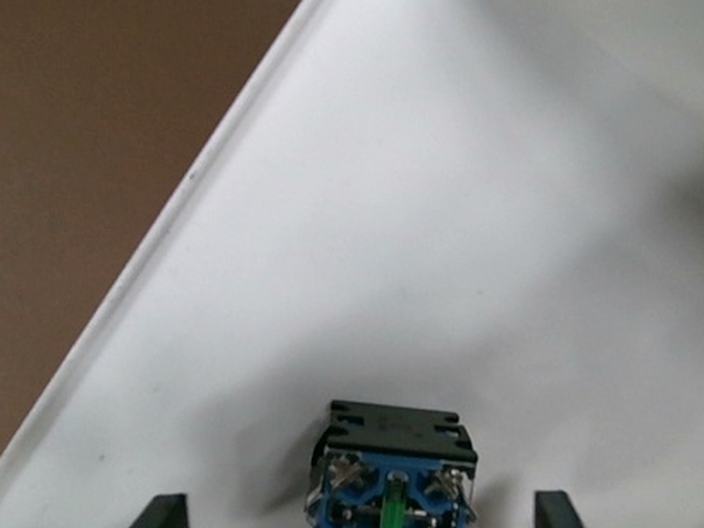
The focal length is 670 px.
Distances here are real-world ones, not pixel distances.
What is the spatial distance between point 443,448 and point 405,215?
0.175ft

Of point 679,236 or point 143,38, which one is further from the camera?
point 143,38

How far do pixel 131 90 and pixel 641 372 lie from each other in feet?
0.97

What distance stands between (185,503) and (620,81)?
13.9cm

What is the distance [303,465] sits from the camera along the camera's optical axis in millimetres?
169

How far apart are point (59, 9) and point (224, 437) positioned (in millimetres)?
279

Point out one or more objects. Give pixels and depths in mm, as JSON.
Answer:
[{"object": "button", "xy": [388, 516], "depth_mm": 140}, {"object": "pulled-out white drawer", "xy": [367, 196], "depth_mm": 155}]

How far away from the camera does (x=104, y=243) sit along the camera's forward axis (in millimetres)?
374

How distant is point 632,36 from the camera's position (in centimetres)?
13.3

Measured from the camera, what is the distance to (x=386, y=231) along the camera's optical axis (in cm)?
15.7

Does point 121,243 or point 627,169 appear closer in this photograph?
point 627,169

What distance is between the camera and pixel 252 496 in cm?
17.0

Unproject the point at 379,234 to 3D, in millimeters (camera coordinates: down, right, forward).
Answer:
(-7, 7, 157)

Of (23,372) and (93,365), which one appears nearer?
(93,365)

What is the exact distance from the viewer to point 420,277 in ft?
0.53

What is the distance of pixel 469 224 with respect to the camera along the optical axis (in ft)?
0.52

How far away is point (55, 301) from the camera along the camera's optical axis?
0.38 m

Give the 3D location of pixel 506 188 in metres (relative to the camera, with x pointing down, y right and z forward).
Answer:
(-0.018, 0.037, 0.156)
